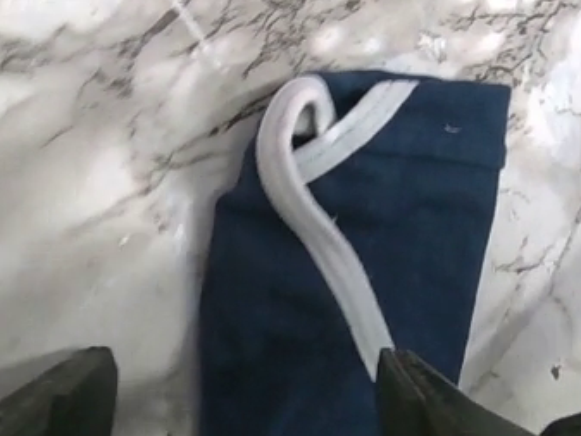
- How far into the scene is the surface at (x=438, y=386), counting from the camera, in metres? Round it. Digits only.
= 0.11
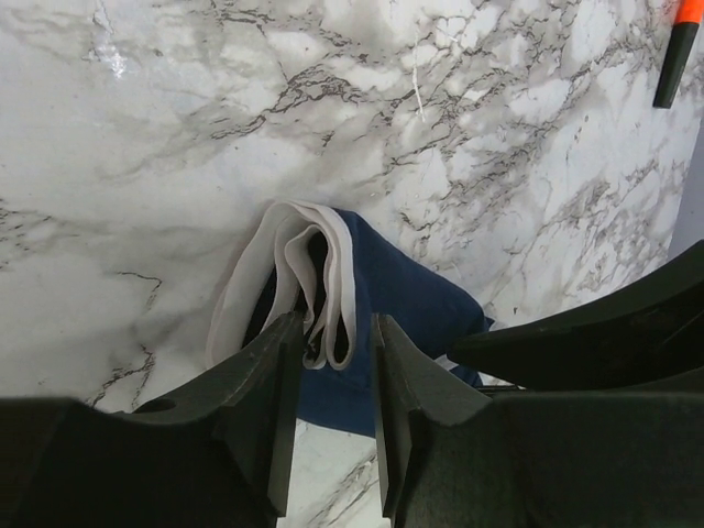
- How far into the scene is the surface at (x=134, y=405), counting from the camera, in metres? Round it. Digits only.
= 0.15
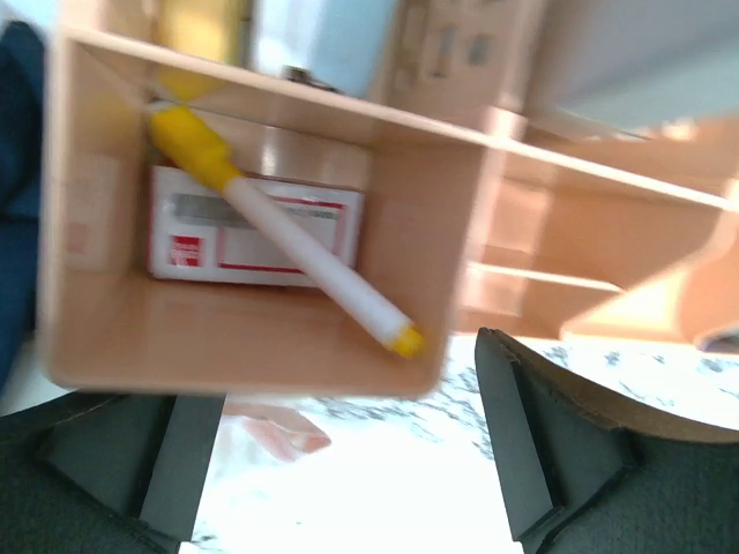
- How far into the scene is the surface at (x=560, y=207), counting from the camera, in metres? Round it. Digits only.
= 0.19
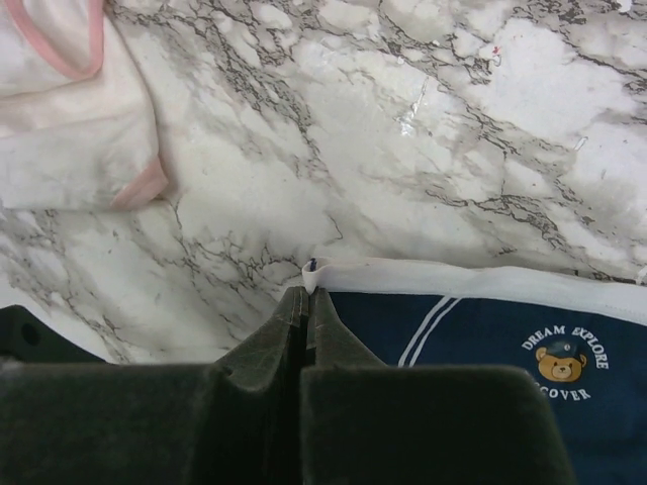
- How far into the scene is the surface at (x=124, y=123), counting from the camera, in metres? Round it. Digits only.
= 0.23
